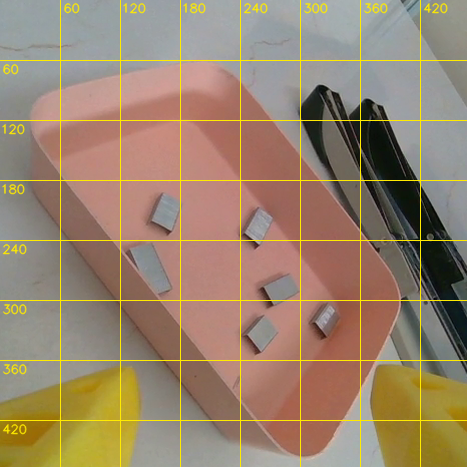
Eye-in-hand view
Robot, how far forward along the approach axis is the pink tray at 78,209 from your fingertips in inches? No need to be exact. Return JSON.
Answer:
{"result_in": 3}
